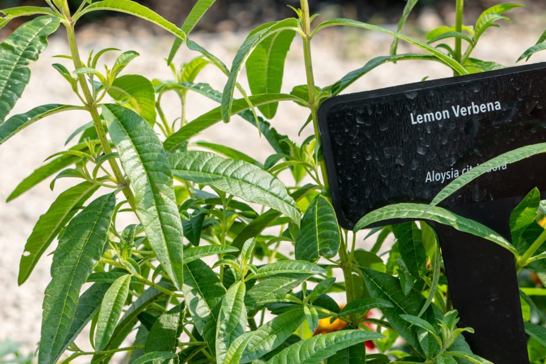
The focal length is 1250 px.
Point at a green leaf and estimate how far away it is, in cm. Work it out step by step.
Position in the image: (148, 185)
Opposite edges: (117, 105), (180, 286)
Size in the image = sqrt((180 - 117)^2 + (286 - 105)^2) = 192 px
Real size ≈ 6.7 cm
Depth = focal length * real size / size in the image = 1250 * 6.7 / 192 = 43.6 cm
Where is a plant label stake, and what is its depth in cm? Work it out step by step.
Position in the image: (448, 149)
Opposite edges: (430, 82), (527, 362)
Size in the image = sqrt((527 - 430)^2 + (362 - 82)^2) = 296 px
Real size ≈ 11.7 cm
Depth = focal length * real size / size in the image = 1250 * 11.7 / 296 = 49.4 cm
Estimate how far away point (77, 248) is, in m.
0.458
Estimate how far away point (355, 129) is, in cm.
49.2
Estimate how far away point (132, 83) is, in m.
0.482
